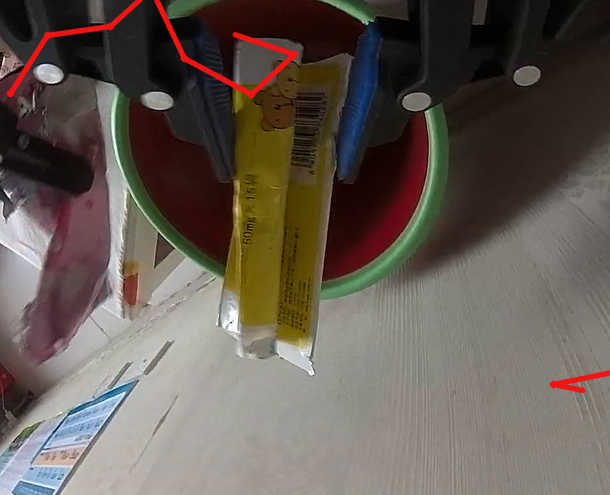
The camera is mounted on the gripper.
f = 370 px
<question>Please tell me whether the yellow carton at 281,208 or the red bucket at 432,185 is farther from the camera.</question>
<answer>The red bucket.</answer>
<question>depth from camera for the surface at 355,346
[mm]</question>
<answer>259 millimetres.</answer>
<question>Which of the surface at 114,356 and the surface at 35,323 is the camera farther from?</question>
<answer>The surface at 114,356.</answer>
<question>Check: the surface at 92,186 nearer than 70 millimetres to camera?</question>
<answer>No.</answer>
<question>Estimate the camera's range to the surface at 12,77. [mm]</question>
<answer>116 millimetres.</answer>
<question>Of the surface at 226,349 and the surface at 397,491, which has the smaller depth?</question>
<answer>The surface at 397,491.</answer>
